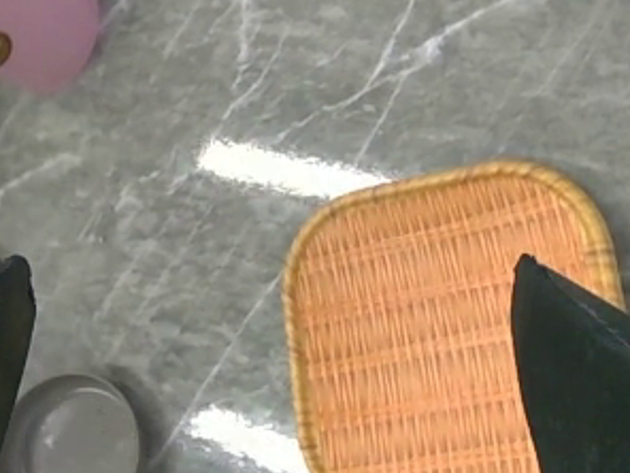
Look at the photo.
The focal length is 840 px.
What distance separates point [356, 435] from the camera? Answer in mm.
512
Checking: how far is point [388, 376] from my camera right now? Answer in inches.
20.2
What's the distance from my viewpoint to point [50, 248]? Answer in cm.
65.5
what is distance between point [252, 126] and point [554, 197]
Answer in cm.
22.0
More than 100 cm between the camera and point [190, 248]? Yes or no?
no
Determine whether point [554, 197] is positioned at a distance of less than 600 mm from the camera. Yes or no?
yes
